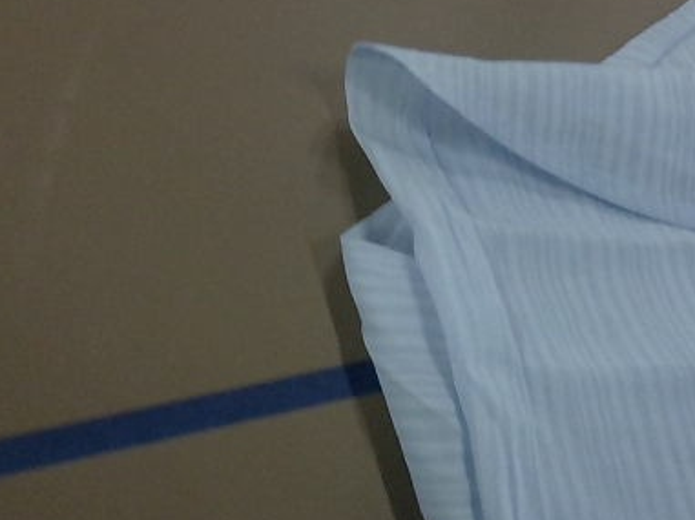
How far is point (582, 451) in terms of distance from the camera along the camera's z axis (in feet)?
0.722

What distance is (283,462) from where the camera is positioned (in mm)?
220

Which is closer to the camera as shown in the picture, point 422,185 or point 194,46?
point 422,185

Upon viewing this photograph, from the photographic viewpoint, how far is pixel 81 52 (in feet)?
0.917

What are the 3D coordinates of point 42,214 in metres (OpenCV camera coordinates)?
(-0.086, -0.013, 0.249)

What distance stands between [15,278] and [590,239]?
0.542ft

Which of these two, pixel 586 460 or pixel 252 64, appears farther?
pixel 252 64

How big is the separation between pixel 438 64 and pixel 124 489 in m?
0.152

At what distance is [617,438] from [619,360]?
0.075ft

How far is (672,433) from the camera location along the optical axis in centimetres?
22.5

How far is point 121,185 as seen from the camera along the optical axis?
0.256 m

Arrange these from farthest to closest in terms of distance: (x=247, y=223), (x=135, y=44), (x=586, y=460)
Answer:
(x=135, y=44) > (x=247, y=223) > (x=586, y=460)

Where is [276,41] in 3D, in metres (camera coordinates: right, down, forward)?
(-0.023, -0.073, 0.289)

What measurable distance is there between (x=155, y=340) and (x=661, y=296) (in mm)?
147

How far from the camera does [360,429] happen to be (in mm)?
226

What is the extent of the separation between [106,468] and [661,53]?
230 mm

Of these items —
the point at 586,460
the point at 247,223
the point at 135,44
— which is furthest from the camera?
the point at 135,44

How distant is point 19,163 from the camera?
25.7 centimetres

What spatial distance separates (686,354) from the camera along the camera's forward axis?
0.238 metres

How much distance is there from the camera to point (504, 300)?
240 millimetres

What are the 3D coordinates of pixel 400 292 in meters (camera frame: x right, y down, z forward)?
(0.015, 0.009, 0.235)

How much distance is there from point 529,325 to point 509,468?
0.140 feet

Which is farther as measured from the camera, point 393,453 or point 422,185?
point 422,185
